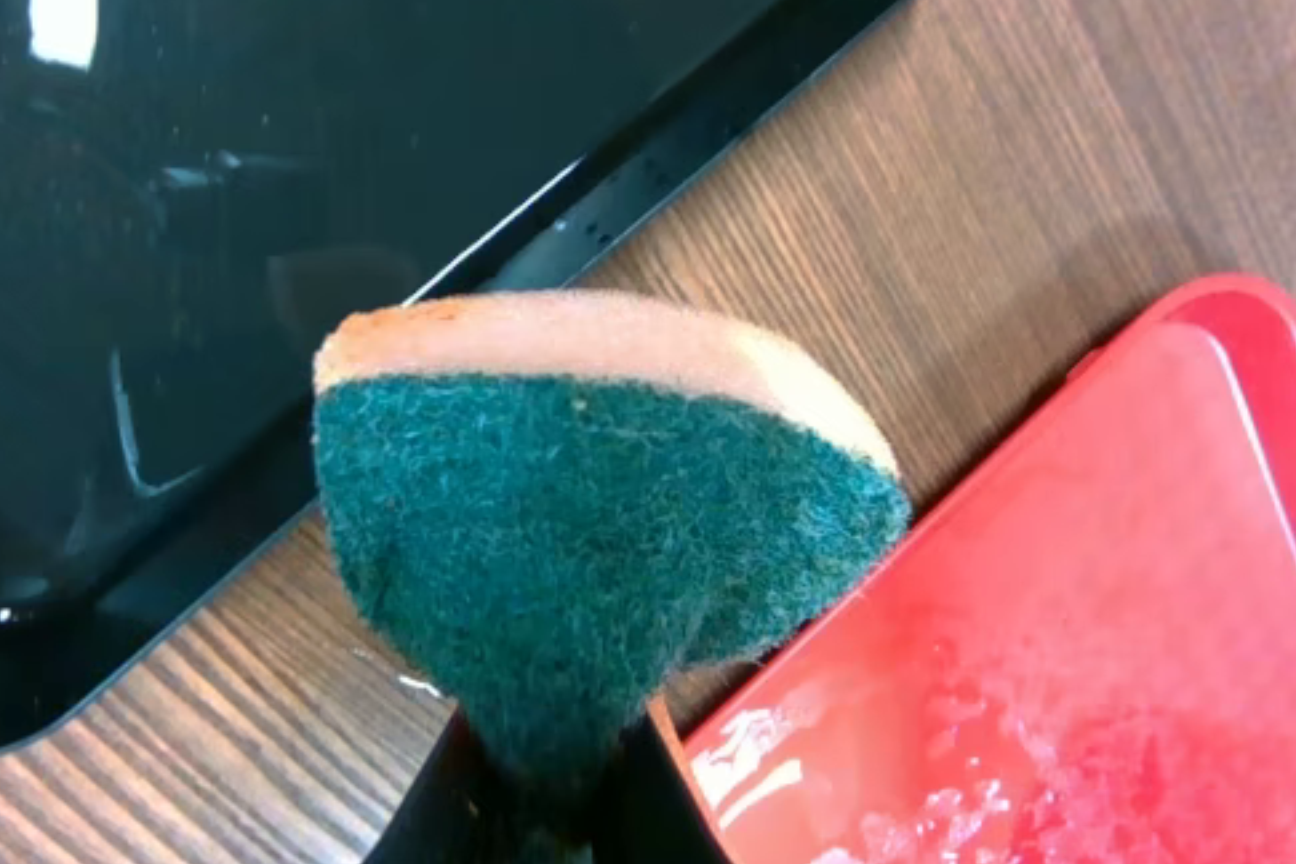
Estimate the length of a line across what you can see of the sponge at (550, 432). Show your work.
Physical size ≈ 4.1 cm
Edge pixels: (449, 302), (726, 658)
Apparent size = √((726 - 449)² + (658 - 302)²) = 451 px
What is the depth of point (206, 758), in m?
0.192
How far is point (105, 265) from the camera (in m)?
0.162
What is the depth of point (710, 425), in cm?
6.9
